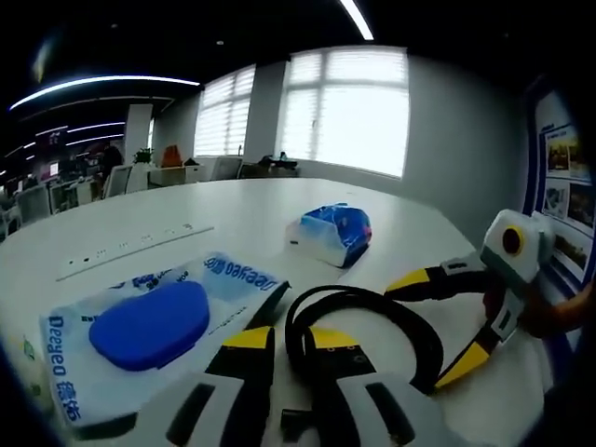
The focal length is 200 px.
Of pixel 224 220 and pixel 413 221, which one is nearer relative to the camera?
pixel 224 220

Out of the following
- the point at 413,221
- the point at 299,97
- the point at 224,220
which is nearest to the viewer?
the point at 224,220

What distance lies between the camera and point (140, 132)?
10.084 feet

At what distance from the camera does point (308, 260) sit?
0.270 m

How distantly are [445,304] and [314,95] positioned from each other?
107.78 inches

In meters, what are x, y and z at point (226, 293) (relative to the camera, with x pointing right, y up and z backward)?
(-0.056, -0.047, -0.150)

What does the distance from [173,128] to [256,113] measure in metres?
2.991

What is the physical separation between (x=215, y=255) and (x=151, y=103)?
5618 millimetres

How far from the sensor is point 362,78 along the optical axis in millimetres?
1729

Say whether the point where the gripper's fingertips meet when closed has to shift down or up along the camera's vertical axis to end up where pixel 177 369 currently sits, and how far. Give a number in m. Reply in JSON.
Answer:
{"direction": "down", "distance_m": 0.024}

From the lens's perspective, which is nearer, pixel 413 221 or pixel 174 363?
pixel 174 363

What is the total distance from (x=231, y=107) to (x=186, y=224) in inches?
140.02

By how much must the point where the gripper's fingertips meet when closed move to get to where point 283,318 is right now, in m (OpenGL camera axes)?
(-0.008, -0.021, -0.036)

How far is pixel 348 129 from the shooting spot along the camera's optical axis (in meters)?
2.028

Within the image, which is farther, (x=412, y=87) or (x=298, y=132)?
(x=298, y=132)

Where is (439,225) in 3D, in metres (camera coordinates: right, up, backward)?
(0.576, 0.042, -0.636)

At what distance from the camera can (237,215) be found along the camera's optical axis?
42.6 centimetres

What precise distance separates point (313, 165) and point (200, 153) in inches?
103.53

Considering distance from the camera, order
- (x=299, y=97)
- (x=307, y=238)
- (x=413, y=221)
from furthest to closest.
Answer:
(x=299, y=97)
(x=413, y=221)
(x=307, y=238)

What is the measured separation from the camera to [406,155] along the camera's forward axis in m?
1.723

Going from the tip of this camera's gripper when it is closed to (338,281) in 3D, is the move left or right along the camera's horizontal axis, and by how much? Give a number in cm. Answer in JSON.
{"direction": "right", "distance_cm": 5.4}

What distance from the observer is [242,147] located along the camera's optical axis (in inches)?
115.06

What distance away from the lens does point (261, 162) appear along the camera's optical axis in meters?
2.385

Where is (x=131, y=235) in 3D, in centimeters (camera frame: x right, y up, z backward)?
(-28.9, 0.2, -26.0)

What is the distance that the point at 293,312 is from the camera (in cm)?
16.1

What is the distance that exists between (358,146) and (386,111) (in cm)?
57.9

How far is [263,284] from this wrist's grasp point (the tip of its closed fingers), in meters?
0.042
